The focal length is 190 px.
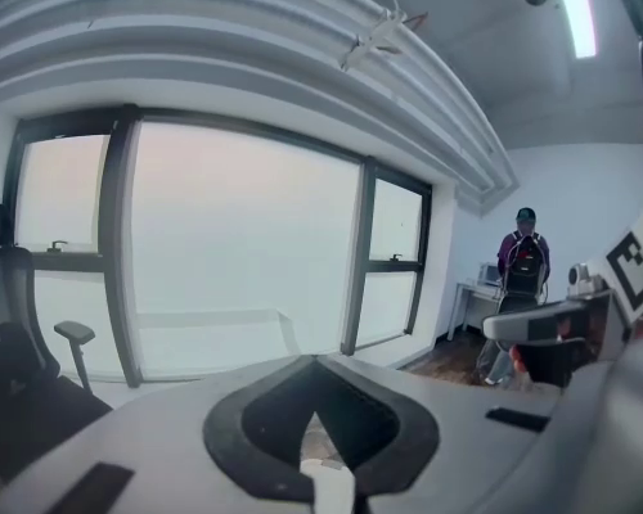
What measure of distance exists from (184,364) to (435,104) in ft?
7.833

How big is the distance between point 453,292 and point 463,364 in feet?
2.638

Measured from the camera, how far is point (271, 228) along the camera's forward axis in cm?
125.0

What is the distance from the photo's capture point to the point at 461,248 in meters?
1.981

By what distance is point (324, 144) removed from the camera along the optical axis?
129.1 centimetres

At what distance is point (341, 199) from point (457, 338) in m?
2.314

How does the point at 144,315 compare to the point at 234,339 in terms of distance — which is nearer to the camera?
the point at 144,315

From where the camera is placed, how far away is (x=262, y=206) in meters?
1.199

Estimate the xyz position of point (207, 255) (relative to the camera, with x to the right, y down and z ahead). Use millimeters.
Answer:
(-693, -13, 1068)

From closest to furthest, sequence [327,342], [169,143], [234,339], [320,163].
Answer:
[169,143]
[234,339]
[320,163]
[327,342]

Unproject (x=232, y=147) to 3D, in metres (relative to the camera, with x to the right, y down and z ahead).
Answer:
(-0.555, -0.696, 1.048)

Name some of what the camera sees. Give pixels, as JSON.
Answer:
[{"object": "cream trash bin", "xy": [331, 495]}]

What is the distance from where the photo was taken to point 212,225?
1061mm

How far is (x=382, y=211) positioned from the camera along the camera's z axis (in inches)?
65.65

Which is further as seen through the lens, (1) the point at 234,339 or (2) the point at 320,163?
(2) the point at 320,163

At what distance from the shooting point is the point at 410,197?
184.7 centimetres

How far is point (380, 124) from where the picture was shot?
1158 mm

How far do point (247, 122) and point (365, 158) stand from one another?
945 millimetres
